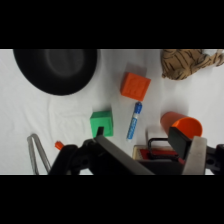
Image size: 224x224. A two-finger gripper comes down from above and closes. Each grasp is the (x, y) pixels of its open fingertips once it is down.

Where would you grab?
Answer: [[117, 80], [149, 91]]

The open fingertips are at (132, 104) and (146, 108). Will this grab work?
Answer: No

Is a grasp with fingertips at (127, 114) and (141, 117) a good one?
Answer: Yes

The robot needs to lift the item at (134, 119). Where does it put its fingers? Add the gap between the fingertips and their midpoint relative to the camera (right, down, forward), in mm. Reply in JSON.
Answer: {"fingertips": [[127, 120], [138, 123]], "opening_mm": 37, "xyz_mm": [62, 26, 364]}

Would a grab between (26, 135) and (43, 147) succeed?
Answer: No

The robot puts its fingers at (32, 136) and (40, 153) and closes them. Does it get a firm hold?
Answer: No

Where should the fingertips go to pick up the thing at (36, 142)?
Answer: [[27, 149], [46, 151]]

